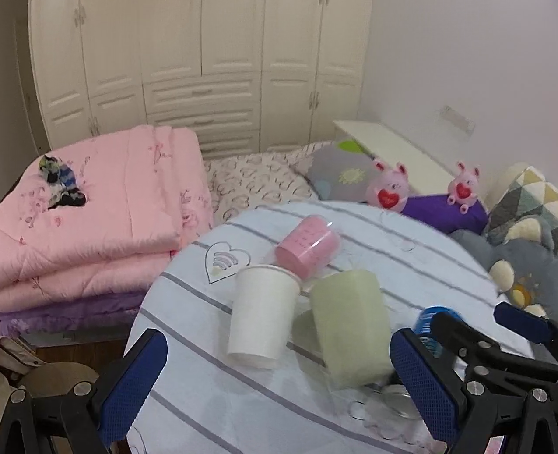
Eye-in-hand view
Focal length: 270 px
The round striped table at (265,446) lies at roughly 7 inches from the camera.
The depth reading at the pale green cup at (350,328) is 9 inches.
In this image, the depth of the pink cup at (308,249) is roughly 12 inches.
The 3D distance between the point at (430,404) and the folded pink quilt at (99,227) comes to 31 inches.
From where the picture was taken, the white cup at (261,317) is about 9 inches away.
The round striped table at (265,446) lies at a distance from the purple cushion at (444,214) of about 32 inches.
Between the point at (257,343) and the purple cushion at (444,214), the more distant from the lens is the purple cushion at (444,214).
